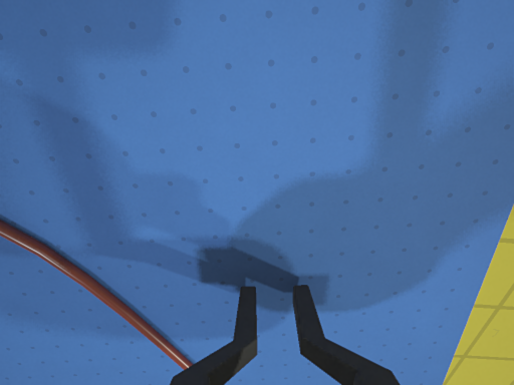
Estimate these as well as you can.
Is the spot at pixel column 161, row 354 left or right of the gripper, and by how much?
left by 5.4cm

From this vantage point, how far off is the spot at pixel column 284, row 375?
~17.0cm

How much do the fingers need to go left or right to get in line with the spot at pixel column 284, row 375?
right by 0.7cm

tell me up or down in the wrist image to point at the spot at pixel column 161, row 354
down

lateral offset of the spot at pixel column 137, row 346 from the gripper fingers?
left by 6.5cm

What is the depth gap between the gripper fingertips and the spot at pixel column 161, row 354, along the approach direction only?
~0.5cm

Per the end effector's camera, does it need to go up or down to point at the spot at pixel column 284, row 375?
down

